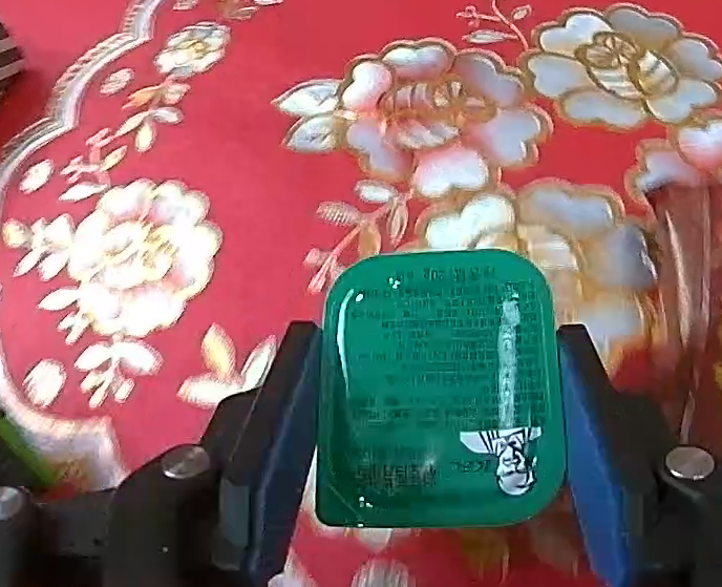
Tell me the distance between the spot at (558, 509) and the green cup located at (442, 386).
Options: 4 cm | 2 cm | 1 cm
4 cm
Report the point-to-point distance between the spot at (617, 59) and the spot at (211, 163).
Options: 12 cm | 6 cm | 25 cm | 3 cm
12 cm
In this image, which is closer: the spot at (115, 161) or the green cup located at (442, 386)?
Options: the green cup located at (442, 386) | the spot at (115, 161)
the green cup located at (442, 386)
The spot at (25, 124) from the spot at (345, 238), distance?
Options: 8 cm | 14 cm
14 cm
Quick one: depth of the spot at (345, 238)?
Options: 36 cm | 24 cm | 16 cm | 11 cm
16 cm
